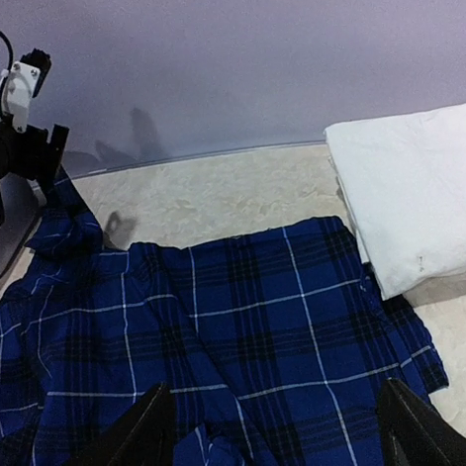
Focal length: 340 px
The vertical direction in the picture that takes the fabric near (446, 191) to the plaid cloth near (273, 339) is down.
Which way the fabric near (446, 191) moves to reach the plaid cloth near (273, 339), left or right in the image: left.
